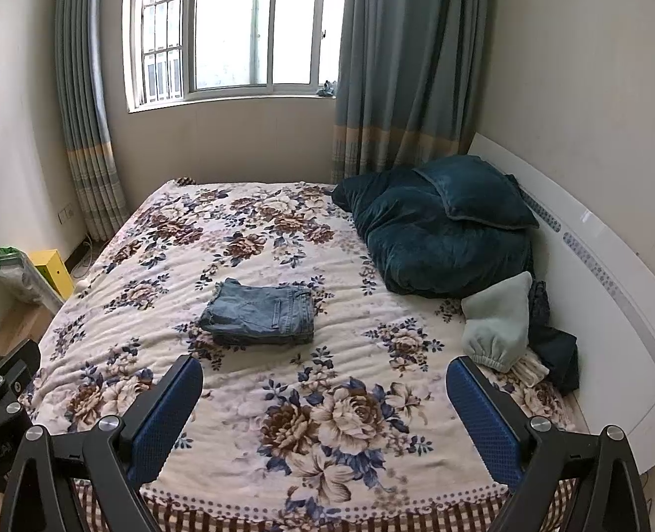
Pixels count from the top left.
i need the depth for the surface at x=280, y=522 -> 20 in.
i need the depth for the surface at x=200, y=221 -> 57 in.
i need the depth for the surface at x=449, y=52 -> 56 in.
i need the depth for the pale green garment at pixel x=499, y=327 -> 35 in.
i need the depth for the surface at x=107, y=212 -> 77 in.
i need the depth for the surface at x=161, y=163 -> 76 in.
